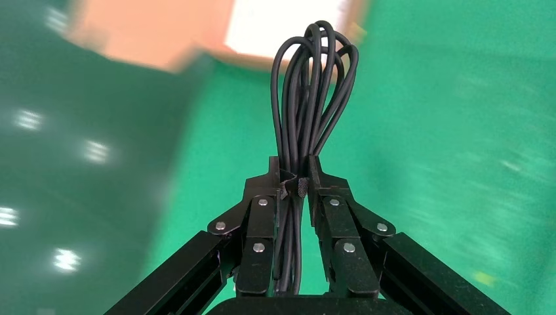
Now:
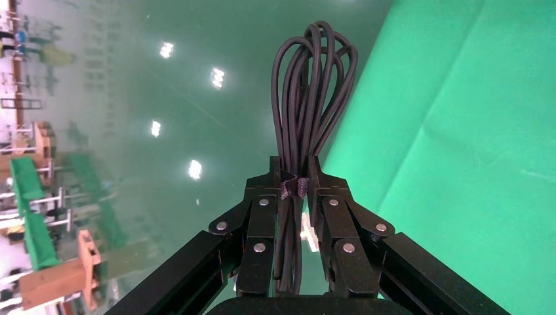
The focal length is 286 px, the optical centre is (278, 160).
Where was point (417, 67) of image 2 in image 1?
[221, 156]
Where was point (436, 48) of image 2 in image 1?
[235, 139]
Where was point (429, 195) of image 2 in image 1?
hidden
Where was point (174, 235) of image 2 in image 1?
out of view
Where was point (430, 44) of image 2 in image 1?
[229, 135]
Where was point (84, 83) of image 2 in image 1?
out of view
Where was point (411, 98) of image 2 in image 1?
[220, 187]
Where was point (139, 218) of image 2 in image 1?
out of view
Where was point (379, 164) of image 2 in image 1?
hidden
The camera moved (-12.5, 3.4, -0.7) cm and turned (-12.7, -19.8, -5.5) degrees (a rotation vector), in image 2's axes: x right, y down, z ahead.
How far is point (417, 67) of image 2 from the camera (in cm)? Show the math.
Same point in image 1: (221, 156)
Lens distortion: small
Without the rotation = (221, 156) rotated by (12.7, 19.8, 5.5) degrees = (325, 90)
Parallax in x = 325 - 417 = -92 px
Pixels from centre = 325 - 278 = 47 px
Depth = (focal length × move right - pixels from centre × move ahead) / parallax = (286 × (-12.5) - 47 × (-0.7)) / (-92) = (-3575 - (-32.9)) / (-92) = -3542.1 / (-92) = 38.5 cm
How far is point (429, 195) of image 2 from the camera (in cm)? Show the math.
Same point in image 1: hidden, so can't triangulate
Estimated depth ≈ 39.0 cm
